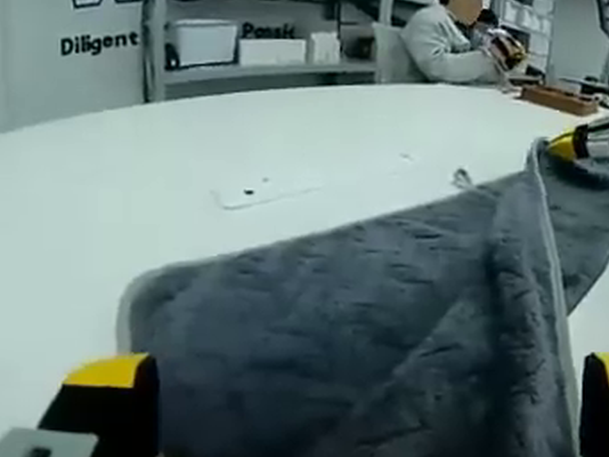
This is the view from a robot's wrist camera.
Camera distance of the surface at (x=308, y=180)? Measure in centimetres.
About 40.4 cm from the camera.

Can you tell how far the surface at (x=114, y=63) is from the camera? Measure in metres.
The depth is 2.044 m.

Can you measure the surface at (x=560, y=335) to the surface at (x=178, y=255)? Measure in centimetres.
Roughly 26.5 cm.

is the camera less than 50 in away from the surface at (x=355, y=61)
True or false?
False.

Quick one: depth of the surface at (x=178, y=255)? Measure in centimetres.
Close to 27.7 cm.

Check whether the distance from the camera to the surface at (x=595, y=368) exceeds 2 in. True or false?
True.

